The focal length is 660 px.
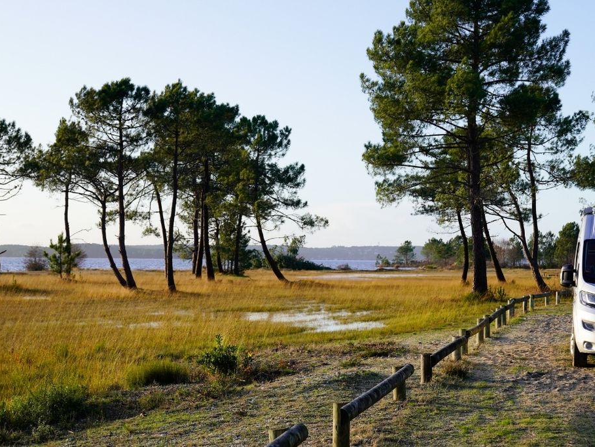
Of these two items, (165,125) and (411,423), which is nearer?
(411,423)

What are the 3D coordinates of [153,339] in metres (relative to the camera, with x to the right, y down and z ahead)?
(-3.57, 2.88, 16.81)

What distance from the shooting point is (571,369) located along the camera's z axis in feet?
35.5

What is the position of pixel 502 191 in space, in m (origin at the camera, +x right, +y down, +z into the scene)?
(10.06, -1.59, 31.97)

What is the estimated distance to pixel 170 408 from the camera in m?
9.29

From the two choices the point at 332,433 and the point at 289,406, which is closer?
the point at 332,433

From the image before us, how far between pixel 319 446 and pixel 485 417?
2230 millimetres

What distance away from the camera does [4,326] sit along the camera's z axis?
2023cm

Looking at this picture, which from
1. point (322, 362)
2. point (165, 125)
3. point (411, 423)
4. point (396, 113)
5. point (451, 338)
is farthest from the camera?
point (165, 125)

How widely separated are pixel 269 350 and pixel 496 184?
17.2 meters

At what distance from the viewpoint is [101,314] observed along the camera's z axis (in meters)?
24.5

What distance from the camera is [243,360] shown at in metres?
11.9

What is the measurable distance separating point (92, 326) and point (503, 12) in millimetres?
18575

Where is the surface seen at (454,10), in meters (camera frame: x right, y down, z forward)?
(5.92, -8.04, 24.66)

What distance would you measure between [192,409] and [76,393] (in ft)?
5.58

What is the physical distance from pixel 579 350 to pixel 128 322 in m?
15.0

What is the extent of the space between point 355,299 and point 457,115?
36.3ft

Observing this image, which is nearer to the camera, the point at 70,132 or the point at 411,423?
the point at 411,423

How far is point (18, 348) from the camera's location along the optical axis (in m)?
15.5

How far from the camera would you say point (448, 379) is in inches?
391

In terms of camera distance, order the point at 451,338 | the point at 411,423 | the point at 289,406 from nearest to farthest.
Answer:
1. the point at 411,423
2. the point at 289,406
3. the point at 451,338

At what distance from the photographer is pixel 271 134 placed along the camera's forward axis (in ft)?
163

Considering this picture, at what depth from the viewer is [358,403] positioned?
628 cm
